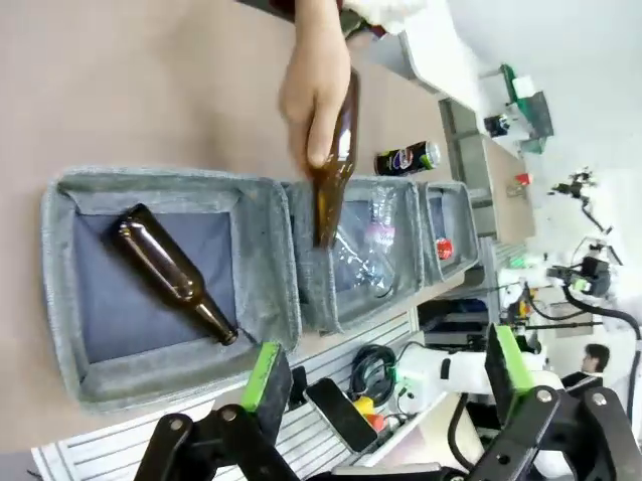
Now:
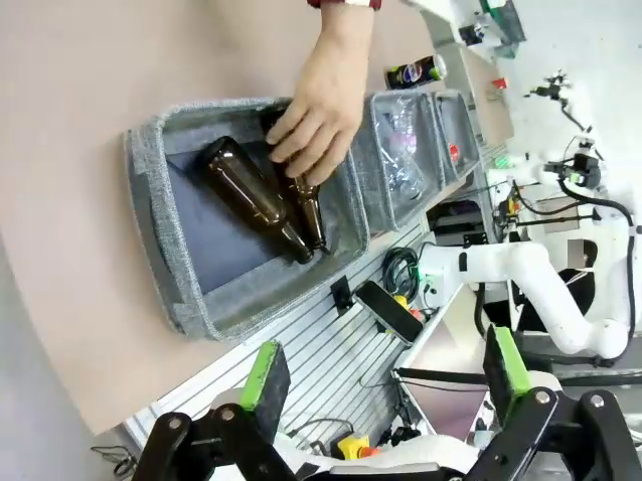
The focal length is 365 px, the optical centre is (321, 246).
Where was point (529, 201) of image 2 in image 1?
[543, 304]
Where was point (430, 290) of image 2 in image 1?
[406, 394]
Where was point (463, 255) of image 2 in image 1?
[446, 361]
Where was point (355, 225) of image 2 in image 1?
[288, 321]
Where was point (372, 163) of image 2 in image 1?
[319, 254]
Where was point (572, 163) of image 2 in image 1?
[579, 268]
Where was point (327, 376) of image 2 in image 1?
hidden
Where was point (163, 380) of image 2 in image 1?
[46, 430]
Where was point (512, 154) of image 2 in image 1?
[531, 254]
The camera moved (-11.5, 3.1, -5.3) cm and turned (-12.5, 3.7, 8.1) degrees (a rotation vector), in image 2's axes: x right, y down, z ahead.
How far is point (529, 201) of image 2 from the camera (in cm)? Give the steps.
In image 1: (543, 304)
Lens distortion: too large to triangulate
Estimated depth ≈ 211.9 cm
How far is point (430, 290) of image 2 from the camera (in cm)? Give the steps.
In image 1: (406, 394)
Lens distortion: too large to triangulate
Estimated depth ≈ 107.5 cm
